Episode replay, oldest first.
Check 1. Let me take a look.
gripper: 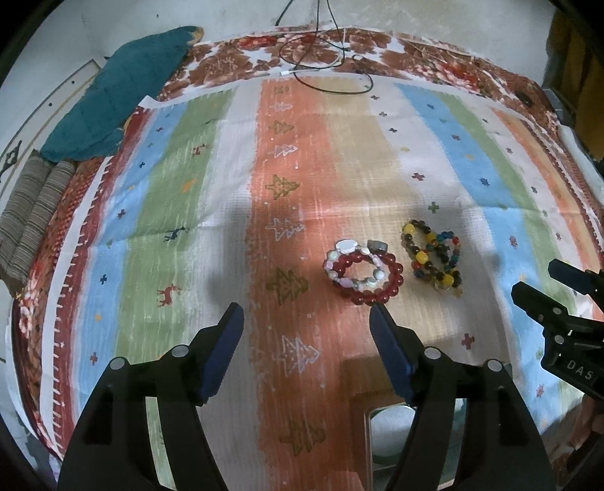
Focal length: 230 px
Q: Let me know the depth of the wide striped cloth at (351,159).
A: Roughly 12.1 inches.
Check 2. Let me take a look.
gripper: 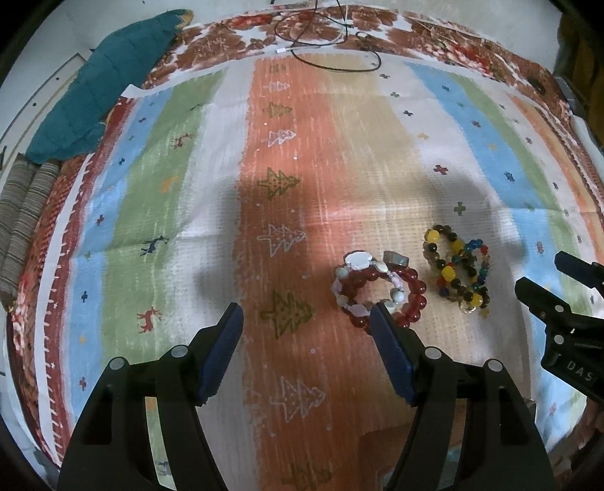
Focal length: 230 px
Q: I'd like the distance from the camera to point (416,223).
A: 8.2 inches from the camera.
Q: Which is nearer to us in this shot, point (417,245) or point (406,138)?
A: The nearer one is point (417,245).
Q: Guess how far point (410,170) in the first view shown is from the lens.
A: Depth: 11.7 inches.
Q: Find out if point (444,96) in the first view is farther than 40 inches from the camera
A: Nope.
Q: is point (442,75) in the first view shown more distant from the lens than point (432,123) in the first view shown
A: Yep.
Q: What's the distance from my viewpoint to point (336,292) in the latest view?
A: That's 7.3 inches.
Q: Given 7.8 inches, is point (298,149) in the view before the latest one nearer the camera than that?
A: Nope.
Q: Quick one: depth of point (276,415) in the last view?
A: 5.7 inches from the camera.
